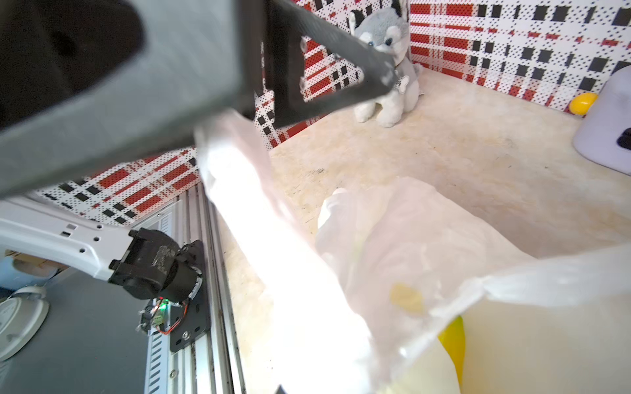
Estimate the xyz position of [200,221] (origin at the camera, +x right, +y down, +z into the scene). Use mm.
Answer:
(-299, 65, 563)

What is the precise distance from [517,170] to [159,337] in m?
0.70

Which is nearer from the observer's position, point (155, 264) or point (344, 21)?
point (155, 264)

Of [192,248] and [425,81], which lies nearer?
[192,248]

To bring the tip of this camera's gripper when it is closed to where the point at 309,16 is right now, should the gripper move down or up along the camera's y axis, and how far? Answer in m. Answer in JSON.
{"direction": "up", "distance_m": 0.137}

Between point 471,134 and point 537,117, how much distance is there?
119 mm

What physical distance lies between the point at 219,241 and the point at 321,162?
0.976 feet

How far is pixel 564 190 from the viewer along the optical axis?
341mm

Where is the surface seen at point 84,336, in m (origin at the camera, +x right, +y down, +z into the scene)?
(-0.484, 0.275, 0.457)

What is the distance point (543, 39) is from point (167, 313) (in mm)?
874

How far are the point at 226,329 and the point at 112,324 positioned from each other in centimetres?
27.7

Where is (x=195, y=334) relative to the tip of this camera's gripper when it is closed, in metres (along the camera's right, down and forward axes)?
(-0.209, 0.174, 0.282)

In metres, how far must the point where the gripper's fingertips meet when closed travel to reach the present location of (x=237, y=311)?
0.36

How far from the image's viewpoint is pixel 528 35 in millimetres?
440

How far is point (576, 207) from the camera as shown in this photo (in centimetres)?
32.3

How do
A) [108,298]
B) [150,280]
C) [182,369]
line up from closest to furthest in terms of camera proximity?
[150,280], [182,369], [108,298]

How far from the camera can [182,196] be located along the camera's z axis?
0.64 m

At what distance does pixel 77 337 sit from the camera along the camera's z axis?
46.1 cm

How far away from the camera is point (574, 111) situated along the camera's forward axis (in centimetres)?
36.1

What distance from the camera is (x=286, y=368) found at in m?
0.06

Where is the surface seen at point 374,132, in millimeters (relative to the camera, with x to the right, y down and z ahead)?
(145, -146, 561)

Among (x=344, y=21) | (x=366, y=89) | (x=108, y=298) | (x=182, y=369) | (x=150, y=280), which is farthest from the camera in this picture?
(x=344, y=21)

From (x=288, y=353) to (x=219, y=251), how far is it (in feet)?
1.56

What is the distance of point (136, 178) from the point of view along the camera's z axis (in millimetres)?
581

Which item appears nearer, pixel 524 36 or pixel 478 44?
pixel 524 36

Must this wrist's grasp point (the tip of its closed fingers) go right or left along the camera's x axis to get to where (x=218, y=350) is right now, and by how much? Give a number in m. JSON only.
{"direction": "left", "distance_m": 0.162}

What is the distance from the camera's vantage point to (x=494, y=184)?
383 millimetres
